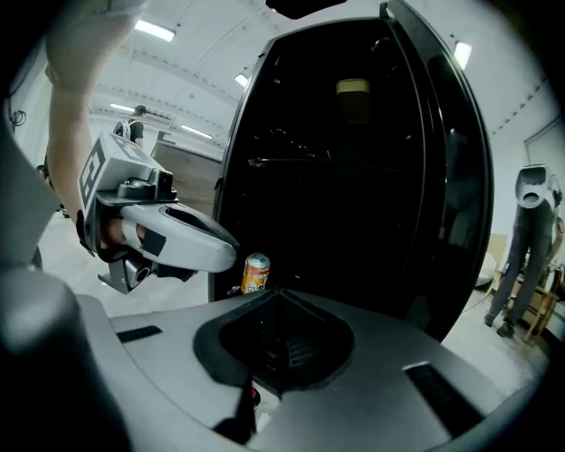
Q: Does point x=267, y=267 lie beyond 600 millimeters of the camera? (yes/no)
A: no
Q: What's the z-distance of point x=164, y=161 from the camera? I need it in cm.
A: The depth is 51.7 centimeters.
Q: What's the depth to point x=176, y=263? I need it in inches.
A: About 3.0 inches.
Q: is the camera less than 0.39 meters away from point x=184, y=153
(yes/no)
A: no
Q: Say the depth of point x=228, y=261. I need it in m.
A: 0.095 meters, roughly.
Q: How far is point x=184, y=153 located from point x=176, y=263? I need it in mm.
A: It comes to 822 millimeters.
